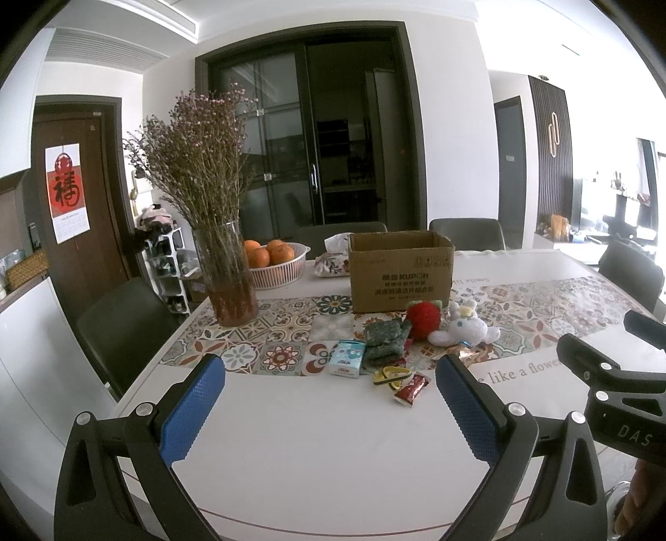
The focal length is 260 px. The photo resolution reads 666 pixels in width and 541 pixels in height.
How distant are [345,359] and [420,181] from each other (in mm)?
1504

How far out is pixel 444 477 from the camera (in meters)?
0.221

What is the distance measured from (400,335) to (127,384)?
795 millimetres

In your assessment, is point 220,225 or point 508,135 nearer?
point 220,225

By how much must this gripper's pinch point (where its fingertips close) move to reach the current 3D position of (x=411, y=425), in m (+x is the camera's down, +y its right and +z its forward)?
(0.165, 0.115, 0.176)

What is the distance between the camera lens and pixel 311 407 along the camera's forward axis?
359mm

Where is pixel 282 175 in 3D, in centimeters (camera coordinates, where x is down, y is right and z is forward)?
(-77.0, -34.1, 170.5)

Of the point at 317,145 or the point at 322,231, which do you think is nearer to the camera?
the point at 322,231

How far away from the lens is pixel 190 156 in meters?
0.396

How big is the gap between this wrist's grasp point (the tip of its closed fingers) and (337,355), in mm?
309

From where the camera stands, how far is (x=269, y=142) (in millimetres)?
1606

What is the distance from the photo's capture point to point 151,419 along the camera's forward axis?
6.0 cm

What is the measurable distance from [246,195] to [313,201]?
1.711 ft

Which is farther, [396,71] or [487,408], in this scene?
[396,71]

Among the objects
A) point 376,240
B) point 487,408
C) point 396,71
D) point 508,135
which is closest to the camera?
point 487,408

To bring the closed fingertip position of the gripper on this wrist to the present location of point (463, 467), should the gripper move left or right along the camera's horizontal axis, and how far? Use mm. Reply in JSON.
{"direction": "right", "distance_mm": 168}

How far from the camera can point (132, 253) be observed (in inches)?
60.75

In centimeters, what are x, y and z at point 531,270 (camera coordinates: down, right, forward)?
(-4.4, 70.1, 68.8)

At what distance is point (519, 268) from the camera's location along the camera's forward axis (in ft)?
2.325

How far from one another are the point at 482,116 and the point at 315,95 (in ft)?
3.995

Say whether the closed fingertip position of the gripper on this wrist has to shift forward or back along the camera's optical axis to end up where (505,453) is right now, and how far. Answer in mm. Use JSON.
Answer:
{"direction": "back", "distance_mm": 84}

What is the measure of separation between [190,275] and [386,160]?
5.541 ft

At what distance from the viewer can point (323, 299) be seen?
0.668m

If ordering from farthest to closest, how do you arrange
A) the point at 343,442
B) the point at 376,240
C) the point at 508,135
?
the point at 508,135 > the point at 376,240 > the point at 343,442

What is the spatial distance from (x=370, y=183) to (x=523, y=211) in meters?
2.256

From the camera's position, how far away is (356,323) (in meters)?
0.556

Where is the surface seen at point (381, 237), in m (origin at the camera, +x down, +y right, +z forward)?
(-0.116, 0.133, 0.645)
